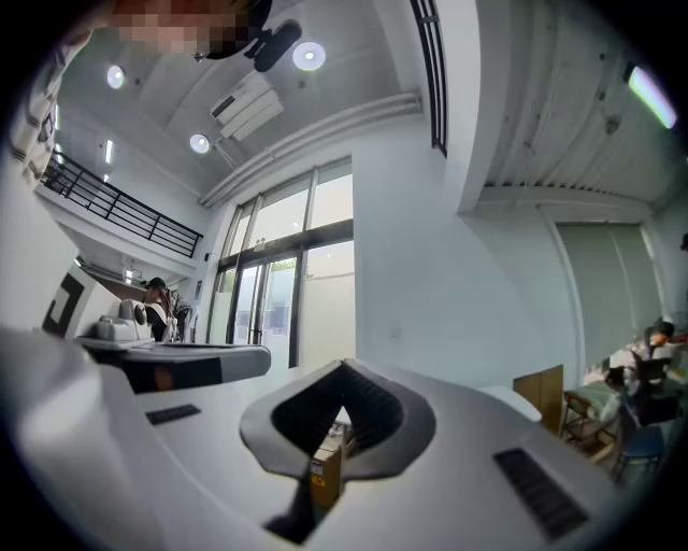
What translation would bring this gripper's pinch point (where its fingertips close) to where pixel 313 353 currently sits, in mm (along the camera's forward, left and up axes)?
(1798, 396, -917)

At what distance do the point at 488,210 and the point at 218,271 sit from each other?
15.940ft

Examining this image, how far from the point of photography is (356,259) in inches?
67.09

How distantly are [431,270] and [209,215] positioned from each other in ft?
18.798

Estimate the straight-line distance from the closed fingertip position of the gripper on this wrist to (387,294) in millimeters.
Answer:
1438

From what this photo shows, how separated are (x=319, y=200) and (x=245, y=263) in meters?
1.842

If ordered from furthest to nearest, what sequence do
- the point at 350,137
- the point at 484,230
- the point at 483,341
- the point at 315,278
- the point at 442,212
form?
the point at 350,137 > the point at 315,278 > the point at 442,212 > the point at 484,230 > the point at 483,341

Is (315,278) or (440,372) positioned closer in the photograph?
(440,372)

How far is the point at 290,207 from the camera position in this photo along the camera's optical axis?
291.3 cm

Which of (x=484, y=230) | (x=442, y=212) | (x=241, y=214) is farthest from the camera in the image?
(x=241, y=214)

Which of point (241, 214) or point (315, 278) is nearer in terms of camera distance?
point (315, 278)

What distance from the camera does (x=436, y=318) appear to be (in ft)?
4.150

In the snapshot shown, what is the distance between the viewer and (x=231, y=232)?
3.487 metres

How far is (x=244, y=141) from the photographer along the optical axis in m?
2.622

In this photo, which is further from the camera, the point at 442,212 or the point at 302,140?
the point at 302,140

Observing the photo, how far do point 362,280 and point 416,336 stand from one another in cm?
72.3

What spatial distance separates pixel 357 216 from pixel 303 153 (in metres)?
2.241

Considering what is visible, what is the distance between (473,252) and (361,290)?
1138 mm

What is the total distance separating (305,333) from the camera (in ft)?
6.654

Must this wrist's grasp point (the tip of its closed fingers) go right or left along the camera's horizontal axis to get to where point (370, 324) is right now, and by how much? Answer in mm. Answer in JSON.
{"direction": "right", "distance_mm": 237}

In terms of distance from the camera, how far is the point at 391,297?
1.462m

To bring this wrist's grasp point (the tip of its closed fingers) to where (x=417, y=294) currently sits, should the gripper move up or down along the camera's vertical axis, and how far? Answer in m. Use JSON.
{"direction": "down", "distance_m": 0.110}

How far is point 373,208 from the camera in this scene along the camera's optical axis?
1815 millimetres

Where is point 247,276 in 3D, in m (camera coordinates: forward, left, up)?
(2.773, 1.828, 0.003)

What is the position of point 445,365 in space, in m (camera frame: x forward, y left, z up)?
(1.122, -0.828, -0.739)

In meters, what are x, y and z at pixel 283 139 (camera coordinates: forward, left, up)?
(2.506, 1.216, 2.675)

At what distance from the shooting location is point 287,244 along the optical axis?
2467mm
